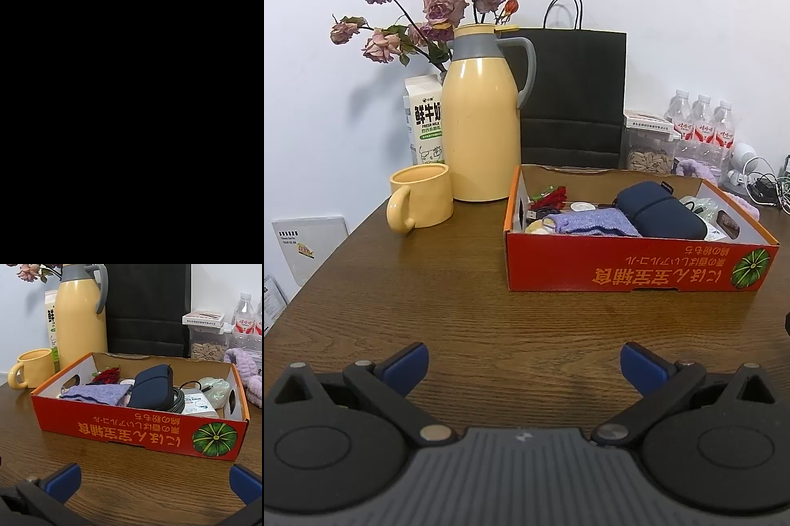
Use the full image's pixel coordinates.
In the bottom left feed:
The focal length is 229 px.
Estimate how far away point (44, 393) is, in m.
0.362
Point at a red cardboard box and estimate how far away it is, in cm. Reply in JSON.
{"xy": [144, 432], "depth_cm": 31.4}
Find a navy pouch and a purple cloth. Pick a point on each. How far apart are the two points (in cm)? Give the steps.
Navy pouch: at (154, 388), depth ~ 34.0 cm
Purple cloth: at (97, 394), depth ~ 34.2 cm
Difference across the image ~ 8.7 cm
Depth difference = 34.2 - 34.0 = 0.2 cm
Total distance = sqrt(difference across the image**2 + depth difference**2) = sqrt(8.7**2 + 0.2**2) = 8.7 cm
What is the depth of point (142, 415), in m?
0.297
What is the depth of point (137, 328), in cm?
63.5
